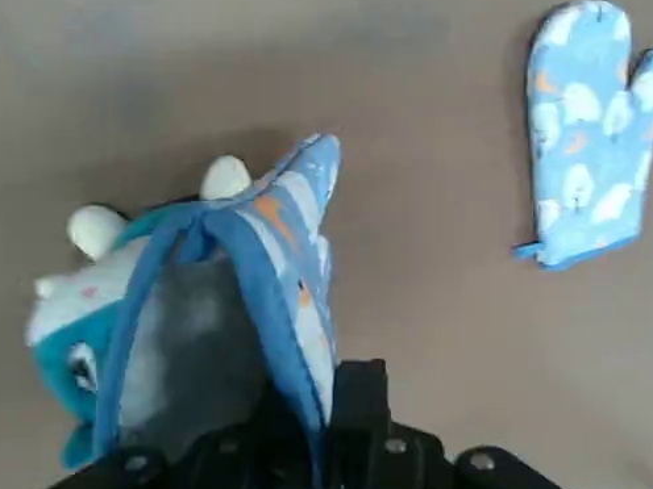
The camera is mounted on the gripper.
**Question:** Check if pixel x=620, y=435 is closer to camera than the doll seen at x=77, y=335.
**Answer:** No

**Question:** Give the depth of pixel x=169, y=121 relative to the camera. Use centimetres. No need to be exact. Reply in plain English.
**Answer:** Pixel x=169, y=121 appears at a camera distance of 38 centimetres.

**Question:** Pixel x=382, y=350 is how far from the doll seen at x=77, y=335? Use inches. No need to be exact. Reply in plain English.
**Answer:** Measured in 3D, the distance from the doll seen at x=77, y=335 to pixel x=382, y=350 is 13 inches.

